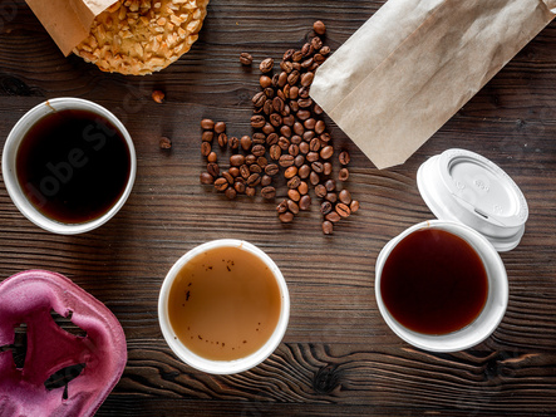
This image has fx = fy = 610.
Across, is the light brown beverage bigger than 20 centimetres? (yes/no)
no

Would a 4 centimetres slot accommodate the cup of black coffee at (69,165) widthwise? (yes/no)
no

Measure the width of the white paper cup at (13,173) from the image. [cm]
8.9

